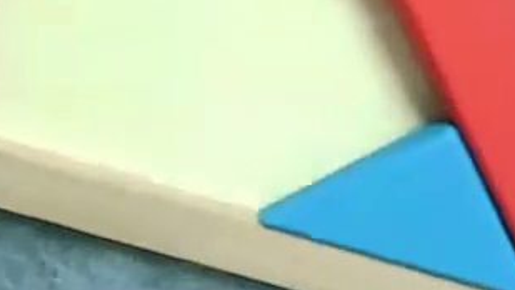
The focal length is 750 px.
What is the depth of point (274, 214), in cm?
13.4
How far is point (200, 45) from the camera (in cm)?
12.7
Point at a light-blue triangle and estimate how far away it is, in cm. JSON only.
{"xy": [412, 205], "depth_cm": 13.1}
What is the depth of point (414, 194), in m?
0.13
